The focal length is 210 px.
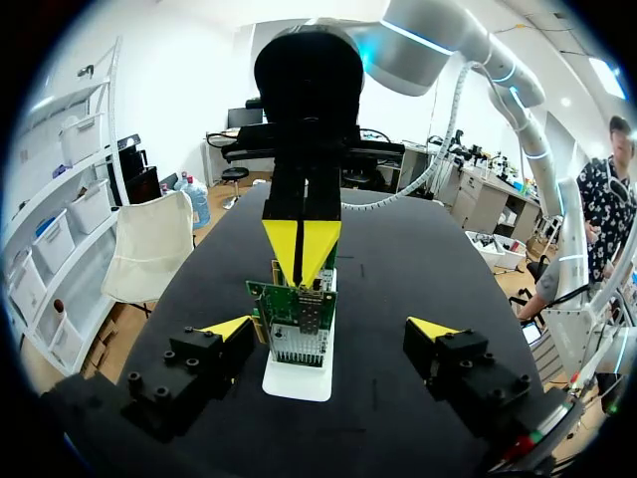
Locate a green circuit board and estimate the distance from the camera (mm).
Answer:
(297, 323), 157 mm

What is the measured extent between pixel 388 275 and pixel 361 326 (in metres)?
0.13

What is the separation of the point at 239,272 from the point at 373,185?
8.576 feet

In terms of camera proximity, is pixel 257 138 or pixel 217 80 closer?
pixel 257 138

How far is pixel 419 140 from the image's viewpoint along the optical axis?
99.74 inches

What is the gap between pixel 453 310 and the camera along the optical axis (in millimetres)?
311

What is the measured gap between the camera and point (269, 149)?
5.51 inches

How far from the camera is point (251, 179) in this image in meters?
2.77

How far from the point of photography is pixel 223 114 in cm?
240.8

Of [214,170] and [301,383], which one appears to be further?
[214,170]

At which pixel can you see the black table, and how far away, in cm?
(398, 258), 42.1 cm

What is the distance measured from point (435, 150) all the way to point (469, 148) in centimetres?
55.0

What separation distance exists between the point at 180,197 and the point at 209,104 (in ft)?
7.11

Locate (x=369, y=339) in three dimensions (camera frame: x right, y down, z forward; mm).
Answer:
(58, 133, 268)

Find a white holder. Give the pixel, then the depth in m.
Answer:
(297, 381), 0.206 m

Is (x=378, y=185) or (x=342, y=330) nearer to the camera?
(x=342, y=330)

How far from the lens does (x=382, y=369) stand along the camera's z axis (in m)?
0.23

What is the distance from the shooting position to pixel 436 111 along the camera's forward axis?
2234mm

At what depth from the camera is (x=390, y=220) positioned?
55.1 cm

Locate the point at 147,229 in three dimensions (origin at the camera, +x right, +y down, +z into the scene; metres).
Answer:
(-0.962, -0.075, 0.808)
